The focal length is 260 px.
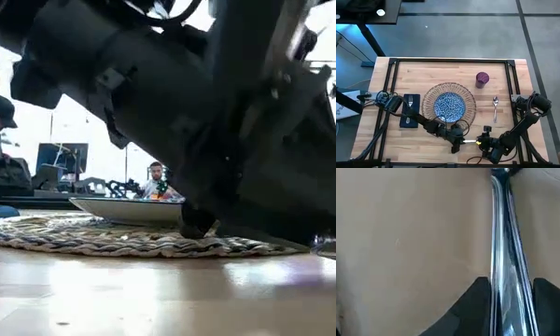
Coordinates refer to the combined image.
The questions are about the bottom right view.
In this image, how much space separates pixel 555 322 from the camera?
75 millimetres

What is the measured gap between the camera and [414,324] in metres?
0.098

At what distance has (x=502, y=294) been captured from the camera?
0.325 ft

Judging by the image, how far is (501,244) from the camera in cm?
10.9

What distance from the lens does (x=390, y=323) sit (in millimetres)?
96

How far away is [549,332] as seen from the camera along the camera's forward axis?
0.079 metres

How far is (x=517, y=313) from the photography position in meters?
0.094

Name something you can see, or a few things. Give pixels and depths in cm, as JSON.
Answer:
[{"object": "silver knife", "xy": [501, 243], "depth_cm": 10.9}]
